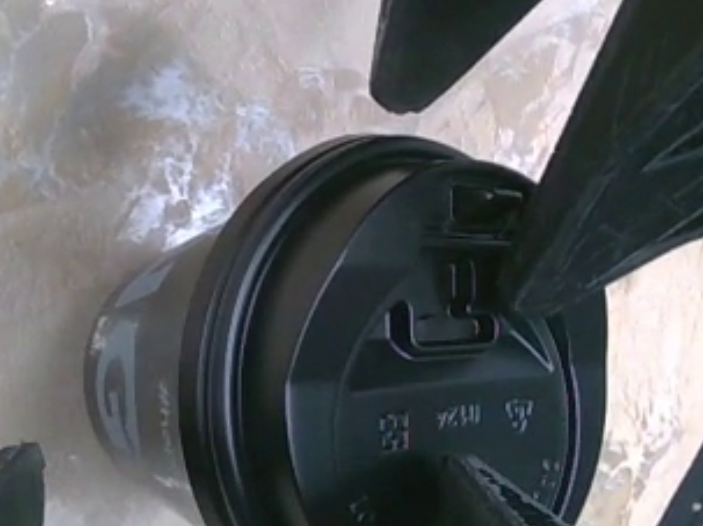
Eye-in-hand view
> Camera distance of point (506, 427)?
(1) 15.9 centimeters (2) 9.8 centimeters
(1)
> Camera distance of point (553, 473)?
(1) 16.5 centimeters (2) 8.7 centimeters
(1)
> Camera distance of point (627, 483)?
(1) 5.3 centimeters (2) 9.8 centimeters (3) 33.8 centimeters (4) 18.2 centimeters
(3)
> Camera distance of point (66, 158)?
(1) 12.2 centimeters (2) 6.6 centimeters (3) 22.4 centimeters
(3)
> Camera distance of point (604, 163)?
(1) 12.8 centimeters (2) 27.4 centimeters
(1)
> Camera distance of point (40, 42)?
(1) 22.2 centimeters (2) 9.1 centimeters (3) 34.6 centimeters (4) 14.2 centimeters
(1)
